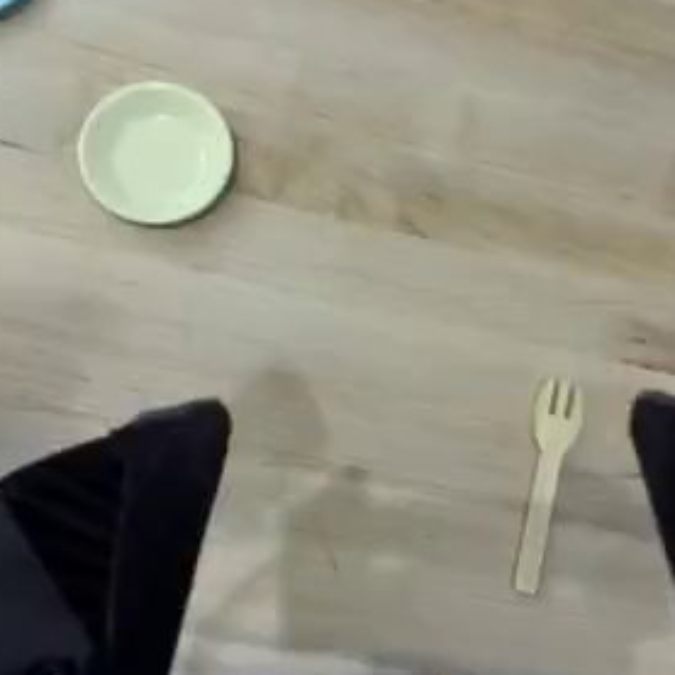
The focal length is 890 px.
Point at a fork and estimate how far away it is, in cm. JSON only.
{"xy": [561, 405], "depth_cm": 47.8}
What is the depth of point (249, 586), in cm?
44.3
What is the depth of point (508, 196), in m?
0.501
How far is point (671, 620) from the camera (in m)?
0.466
